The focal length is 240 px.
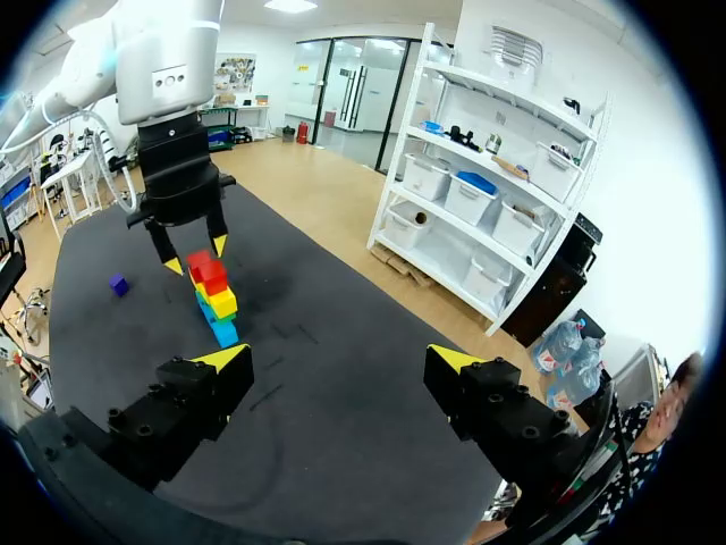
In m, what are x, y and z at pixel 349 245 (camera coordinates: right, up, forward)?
(0.018, 0.141, 1.828)

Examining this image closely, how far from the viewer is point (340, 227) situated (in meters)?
2.001

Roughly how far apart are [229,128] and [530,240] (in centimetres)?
444.2

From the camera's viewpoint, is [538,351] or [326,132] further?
[326,132]

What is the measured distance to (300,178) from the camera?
265.0cm

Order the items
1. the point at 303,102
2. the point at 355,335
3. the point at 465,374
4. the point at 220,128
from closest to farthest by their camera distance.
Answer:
the point at 465,374 → the point at 355,335 → the point at 220,128 → the point at 303,102

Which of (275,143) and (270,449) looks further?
(275,143)

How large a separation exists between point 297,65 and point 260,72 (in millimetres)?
744

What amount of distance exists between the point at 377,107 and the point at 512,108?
2388 mm

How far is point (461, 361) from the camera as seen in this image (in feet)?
0.291

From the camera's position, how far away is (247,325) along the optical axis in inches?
14.04

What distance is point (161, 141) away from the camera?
0.139 meters

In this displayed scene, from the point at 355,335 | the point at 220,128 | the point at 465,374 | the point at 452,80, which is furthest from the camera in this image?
the point at 220,128

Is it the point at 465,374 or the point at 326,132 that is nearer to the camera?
the point at 465,374

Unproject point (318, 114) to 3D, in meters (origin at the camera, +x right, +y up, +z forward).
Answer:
(-0.504, 2.583, 3.525)

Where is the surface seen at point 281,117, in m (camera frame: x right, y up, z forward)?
(-1.267, 2.837, 3.886)

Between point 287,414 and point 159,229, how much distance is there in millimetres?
279

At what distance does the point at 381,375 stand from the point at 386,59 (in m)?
3.760

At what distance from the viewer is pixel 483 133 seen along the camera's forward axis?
130.6cm

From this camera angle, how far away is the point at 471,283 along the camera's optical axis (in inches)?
54.96

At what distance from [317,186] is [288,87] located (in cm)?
274.3

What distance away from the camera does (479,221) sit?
124.8cm

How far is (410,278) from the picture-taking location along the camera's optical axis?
5.416ft
